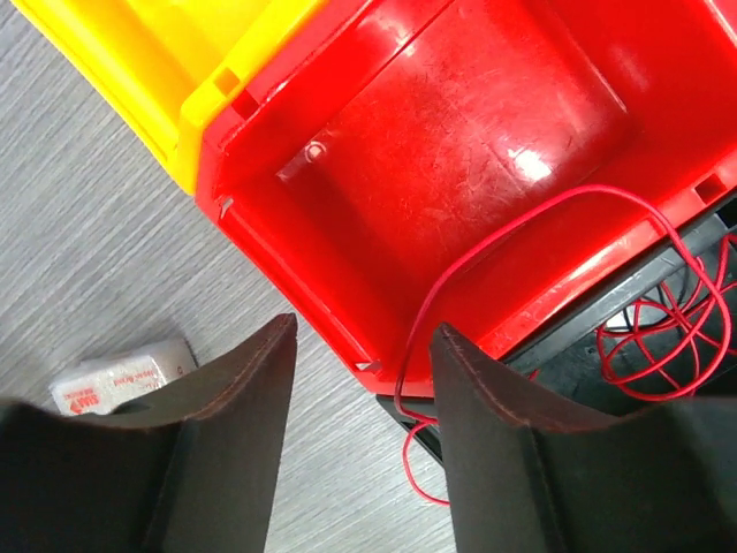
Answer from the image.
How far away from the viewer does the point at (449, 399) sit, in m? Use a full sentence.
From the lens, the point at (449, 399) is about 0.114 m away.
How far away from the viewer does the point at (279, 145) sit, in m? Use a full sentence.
From the lens, the point at (279, 145) is about 0.185 m away.
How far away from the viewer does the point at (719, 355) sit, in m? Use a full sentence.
From the lens, the point at (719, 355) is about 0.177 m away.
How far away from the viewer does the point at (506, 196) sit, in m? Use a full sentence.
From the lens, the point at (506, 196) is about 0.211 m away.
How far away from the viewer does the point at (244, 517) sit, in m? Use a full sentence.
From the lens, the point at (244, 517) is about 0.092 m away.
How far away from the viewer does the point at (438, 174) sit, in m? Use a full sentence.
From the lens, the point at (438, 174) is about 0.213 m away.
